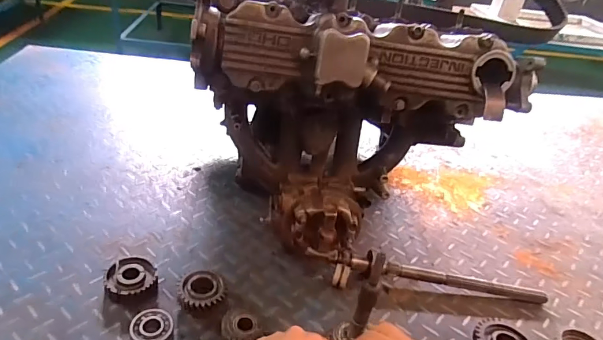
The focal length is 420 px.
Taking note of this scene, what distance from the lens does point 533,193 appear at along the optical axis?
92.0 centimetres

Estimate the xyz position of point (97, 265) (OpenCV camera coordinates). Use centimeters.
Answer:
(-29.3, 13.7, 58.2)

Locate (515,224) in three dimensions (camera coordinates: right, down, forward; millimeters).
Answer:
(408, 103, 820)

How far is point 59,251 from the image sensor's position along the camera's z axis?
1.943 feet

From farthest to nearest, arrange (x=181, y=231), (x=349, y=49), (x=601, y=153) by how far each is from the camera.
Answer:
(x=601, y=153) > (x=181, y=231) > (x=349, y=49)

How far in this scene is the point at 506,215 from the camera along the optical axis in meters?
0.838

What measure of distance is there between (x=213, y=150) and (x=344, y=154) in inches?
12.71

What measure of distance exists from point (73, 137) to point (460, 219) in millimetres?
809

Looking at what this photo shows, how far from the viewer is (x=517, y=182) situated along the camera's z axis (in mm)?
950

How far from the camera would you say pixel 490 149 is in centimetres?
106.2

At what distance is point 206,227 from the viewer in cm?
69.1

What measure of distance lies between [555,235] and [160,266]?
71.1 centimetres

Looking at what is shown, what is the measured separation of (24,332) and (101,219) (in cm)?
21.6

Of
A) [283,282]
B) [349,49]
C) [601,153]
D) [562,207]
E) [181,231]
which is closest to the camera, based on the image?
[349,49]

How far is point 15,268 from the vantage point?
0.557m

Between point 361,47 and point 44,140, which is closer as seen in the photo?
point 361,47

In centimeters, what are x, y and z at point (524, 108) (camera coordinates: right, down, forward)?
(29.7, -8.2, 57.4)

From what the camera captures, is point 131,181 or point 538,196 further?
point 538,196

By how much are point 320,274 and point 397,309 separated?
0.120 m

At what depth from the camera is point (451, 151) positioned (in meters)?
1.037

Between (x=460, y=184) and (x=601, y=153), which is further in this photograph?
(x=601, y=153)

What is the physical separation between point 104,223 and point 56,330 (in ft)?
0.659

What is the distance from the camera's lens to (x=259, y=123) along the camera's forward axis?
0.907 metres
